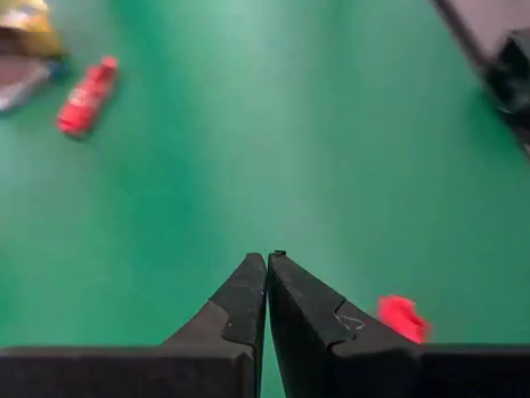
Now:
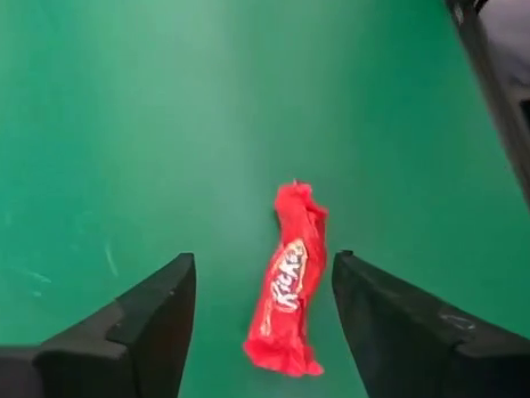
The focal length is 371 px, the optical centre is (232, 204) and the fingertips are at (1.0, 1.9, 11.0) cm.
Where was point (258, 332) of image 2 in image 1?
out of view
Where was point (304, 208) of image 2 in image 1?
[407, 317]
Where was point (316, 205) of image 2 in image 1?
[418, 318]
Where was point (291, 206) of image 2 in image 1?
[394, 316]
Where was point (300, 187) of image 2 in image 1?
[401, 300]
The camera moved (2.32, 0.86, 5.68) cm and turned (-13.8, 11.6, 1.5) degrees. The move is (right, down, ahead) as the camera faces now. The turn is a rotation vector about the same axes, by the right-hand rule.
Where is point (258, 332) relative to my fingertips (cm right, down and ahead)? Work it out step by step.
Same point in image 1: out of view, so can't triangulate
Depth by eye ≈ 17.2 cm
Right of the camera = (x − centre x) × depth ÷ focal length = (258 − 232) × 17.2 ÷ 371 = 1.2 cm
Down from the camera = (y − centre y) × depth ÷ focal length = (332 − 204) × 17.2 ÷ 371 = 5.9 cm
From the fingertips = (right, down, depth) − fingertips = (1.2, 5.9, 17.2) − (1.0, 1.9, 11.0) = (0.2, 4.0, 6.2) cm
Would the fingertips close on that exact spot? no
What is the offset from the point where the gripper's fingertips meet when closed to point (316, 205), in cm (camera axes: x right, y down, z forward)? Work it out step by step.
Same point in image 1: (418, 318)
Lens distortion: small, but the point shifts too little to triangulate reliably
Depth by eye ≈ 18.5 cm
Right of the camera = (x − centre x) × depth ÷ focal length = (316 − 232) × 18.5 ÷ 371 = 4.2 cm
Down from the camera = (y − centre y) × depth ÷ focal length = (205 − 204) × 18.5 ÷ 371 = 0.0 cm
From the fingertips = (right, down, depth) − fingertips = (4.2, 0.0, 18.5) − (1.0, 1.9, 11.0) = (3.2, -1.9, 7.5) cm
Would the fingertips close on that exact spot? no
